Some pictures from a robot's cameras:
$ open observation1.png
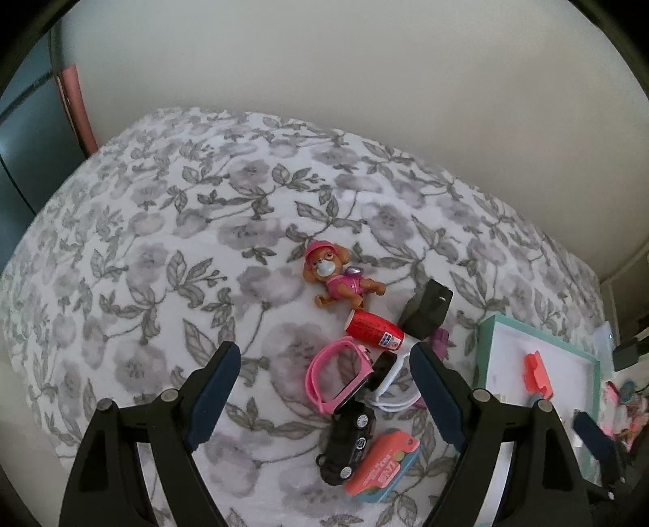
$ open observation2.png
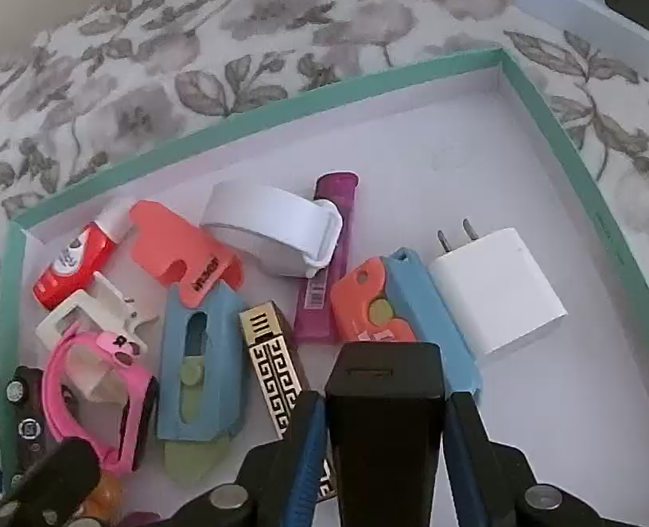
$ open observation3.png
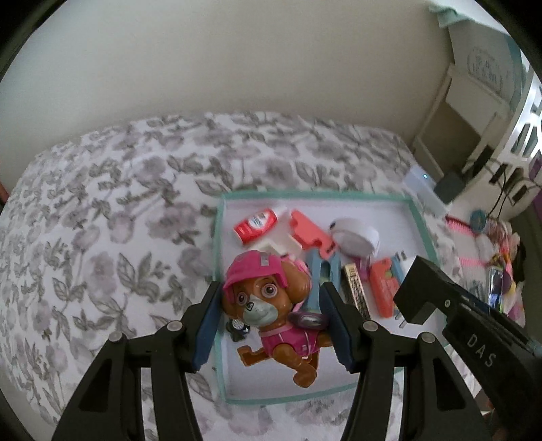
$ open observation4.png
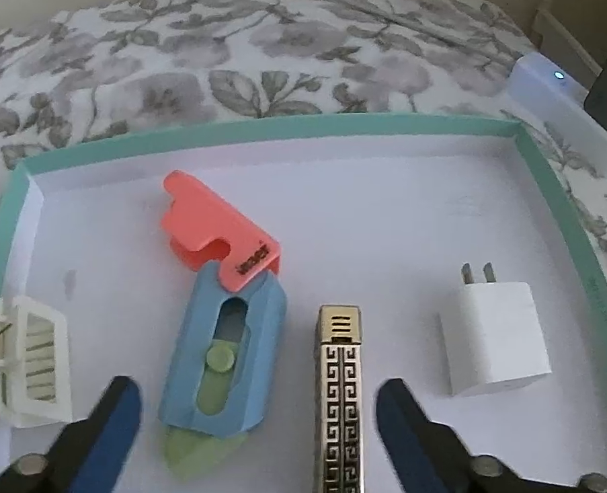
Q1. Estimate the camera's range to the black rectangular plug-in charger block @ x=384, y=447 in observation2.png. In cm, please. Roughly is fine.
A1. 11 cm

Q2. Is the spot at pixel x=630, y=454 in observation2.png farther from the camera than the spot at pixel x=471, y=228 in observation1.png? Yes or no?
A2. No

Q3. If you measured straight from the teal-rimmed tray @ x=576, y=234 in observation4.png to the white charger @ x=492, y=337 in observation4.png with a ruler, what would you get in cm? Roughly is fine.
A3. 9 cm

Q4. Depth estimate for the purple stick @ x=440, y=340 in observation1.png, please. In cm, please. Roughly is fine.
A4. 22 cm

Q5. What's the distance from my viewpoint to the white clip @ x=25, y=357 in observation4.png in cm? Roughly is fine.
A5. 13 cm

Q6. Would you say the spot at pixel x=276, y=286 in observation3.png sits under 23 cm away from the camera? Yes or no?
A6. Yes

